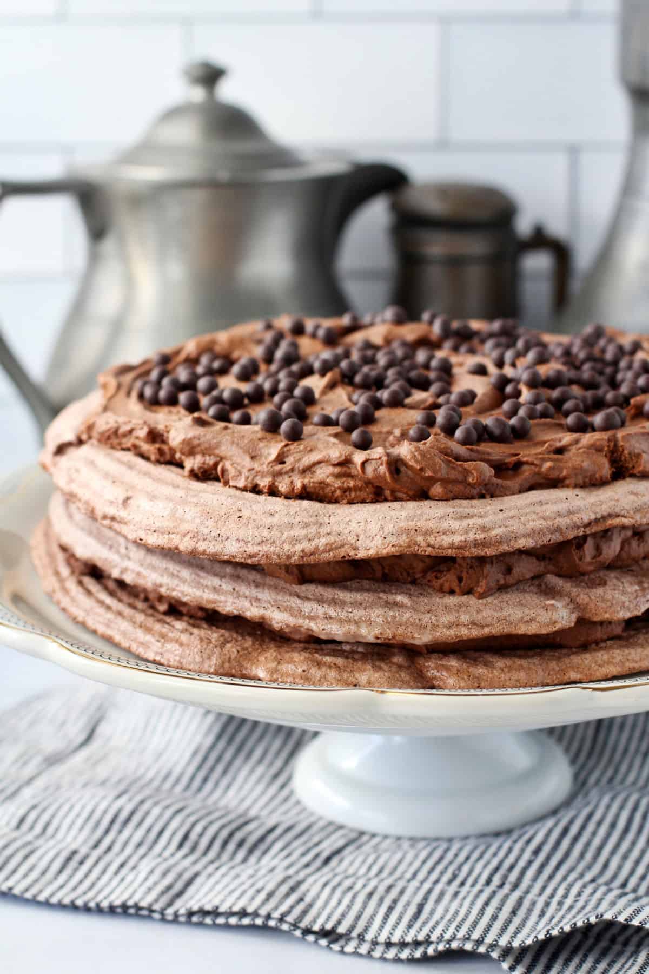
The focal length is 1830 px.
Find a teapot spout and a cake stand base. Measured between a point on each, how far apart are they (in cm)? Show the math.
Teapot spout: at (364, 189), depth ≈ 94.4 cm
Cake stand base: at (433, 781), depth ≈ 68.4 cm
Offset across the image ≈ 26.4 cm
Depth offset = 94.4 - 68.4 = 26.0 cm
Straight-line distance = √(offset across the image² + depth offset²) = √(26.4² + 26.0²) = 37.1 cm
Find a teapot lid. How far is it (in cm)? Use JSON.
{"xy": [205, 141], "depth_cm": 90.7}
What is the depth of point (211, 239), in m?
0.898
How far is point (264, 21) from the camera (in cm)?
103.2
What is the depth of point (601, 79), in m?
1.028
